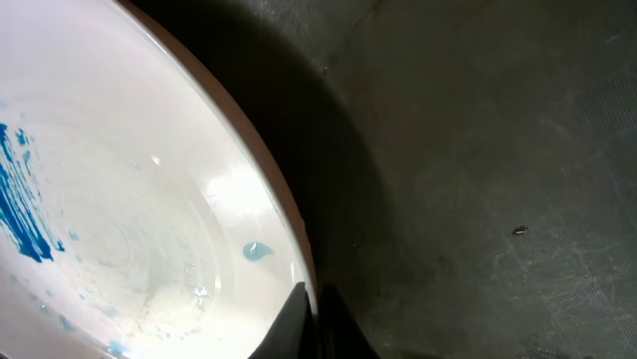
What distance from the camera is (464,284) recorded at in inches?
3.69

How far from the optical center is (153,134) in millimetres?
96

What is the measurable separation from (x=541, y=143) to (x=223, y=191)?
0.084m

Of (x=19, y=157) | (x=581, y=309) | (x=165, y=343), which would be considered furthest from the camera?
(x=165, y=343)

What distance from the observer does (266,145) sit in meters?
0.088

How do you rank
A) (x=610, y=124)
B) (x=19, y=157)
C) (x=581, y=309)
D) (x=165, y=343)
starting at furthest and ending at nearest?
(x=165, y=343)
(x=19, y=157)
(x=581, y=309)
(x=610, y=124)

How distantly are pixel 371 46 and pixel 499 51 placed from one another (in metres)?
0.026

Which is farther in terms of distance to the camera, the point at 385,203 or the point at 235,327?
the point at 235,327

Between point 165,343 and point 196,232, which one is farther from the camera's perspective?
point 165,343

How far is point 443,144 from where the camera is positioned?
3.06 inches

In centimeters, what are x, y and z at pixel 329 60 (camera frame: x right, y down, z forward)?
(0.3, -2.8, 7.6)

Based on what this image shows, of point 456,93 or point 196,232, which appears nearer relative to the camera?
point 456,93

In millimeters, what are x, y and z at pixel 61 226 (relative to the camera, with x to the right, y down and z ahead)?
(-101, 19, 127)

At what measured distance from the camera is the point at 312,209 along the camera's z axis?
0.312 ft

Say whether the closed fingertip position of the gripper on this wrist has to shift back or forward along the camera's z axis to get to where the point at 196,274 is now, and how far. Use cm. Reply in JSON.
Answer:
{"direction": "forward", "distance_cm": 2.1}

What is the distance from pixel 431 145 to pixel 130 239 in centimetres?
10.9

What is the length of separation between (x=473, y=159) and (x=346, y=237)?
0.135ft

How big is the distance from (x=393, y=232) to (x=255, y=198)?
0.135ft

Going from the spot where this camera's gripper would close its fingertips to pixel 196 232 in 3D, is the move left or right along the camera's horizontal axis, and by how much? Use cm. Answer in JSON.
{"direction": "left", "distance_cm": 4.0}

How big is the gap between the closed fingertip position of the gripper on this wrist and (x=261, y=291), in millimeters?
24

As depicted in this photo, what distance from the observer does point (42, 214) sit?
0.127 meters

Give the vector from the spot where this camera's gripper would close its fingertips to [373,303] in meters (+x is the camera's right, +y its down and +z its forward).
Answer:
(0.019, 0.006, 0.010)

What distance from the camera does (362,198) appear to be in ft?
0.294

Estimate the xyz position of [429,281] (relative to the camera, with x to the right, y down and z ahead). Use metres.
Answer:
(0.034, 0.031, 0.096)

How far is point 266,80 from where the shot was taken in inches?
3.20

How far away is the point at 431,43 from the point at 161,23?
0.068 metres

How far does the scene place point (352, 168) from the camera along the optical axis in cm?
8.6
